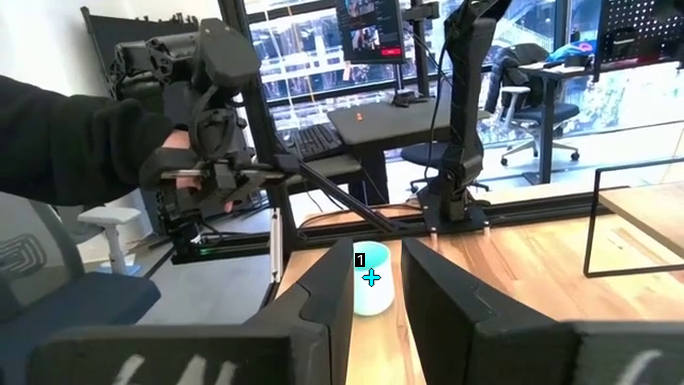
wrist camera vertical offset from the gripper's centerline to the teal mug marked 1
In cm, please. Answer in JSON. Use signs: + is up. {"up_cm": -23.9}
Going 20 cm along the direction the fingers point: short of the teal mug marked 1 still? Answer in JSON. {"result": true}
